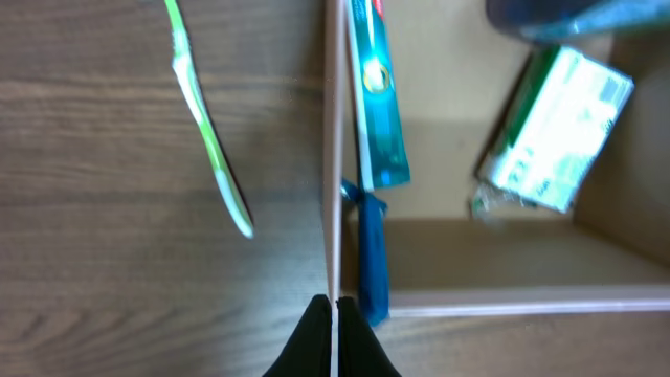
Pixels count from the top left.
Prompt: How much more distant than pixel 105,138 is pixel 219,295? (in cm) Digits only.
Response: 3.7

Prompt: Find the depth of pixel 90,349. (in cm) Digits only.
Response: 25.2

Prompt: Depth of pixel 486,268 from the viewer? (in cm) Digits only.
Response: 17.3

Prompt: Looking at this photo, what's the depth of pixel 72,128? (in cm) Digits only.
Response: 20.7

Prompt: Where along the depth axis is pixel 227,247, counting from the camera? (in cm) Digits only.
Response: 23.7

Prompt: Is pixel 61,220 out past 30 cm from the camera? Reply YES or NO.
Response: NO.

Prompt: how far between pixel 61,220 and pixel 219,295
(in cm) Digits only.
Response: 11.5

